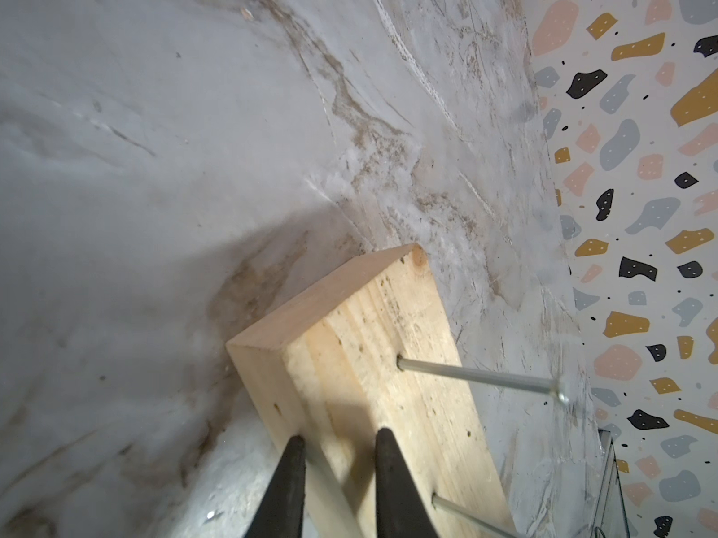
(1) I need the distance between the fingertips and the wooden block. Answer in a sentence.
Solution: The gap is 2.5 cm.
